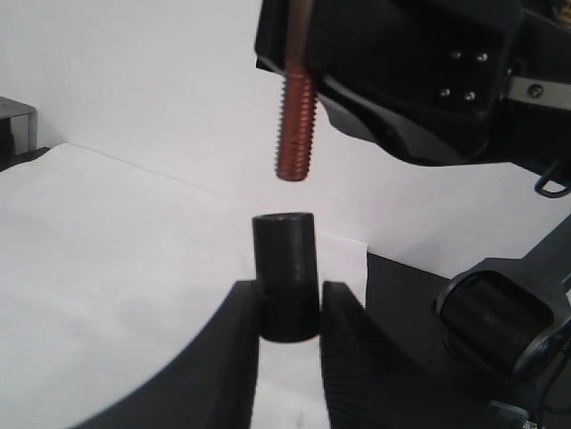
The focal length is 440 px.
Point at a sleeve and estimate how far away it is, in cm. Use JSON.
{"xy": [285, 268], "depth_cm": 11.5}
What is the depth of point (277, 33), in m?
0.126
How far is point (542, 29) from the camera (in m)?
0.154
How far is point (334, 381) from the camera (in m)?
0.095
